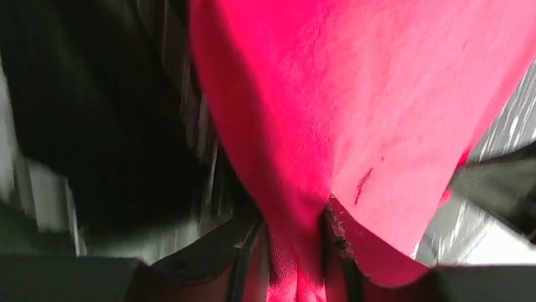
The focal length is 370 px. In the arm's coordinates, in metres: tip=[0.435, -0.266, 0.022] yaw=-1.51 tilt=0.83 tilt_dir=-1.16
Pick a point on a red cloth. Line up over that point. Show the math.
Red cloth: pixel (361, 50)
Where the gripper would land: (279, 190)
Gap right in the image ≈ 0.032 m
Gap up in the image ≈ 0.054 m
Image right, in the arm's axes = (cos(yaw), sin(yaw)) = (cos(-1.51), sin(-1.51)) = (0.061, -0.998)
Image up, in the arm's axes = (-sin(yaw), cos(yaw)) = (0.998, 0.061)
Move = gap right × image right + gap up × image up = 0.032 × (0.061, -0.998) + 0.054 × (0.998, 0.061) = (0.056, -0.029) m
Goal = tip + move = (0.435, -0.266) + (0.056, -0.029) = (0.491, -0.295) m
Length of the move = √(0.056² + (-0.029)²) = 0.063 m
Lined up already (within 0.02 m)? 0.063 ≥ 0.02, so no
